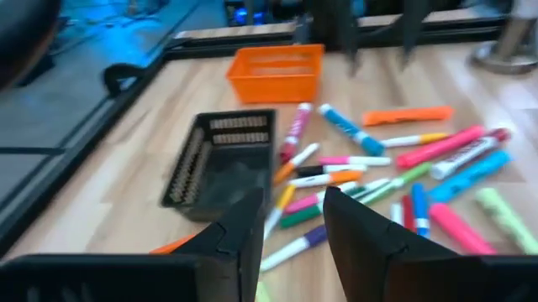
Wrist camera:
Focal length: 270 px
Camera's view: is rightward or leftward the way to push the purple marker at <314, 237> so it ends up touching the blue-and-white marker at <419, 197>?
rightward

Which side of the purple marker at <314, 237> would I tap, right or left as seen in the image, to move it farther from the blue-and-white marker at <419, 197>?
right

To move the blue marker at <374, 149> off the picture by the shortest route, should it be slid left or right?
right

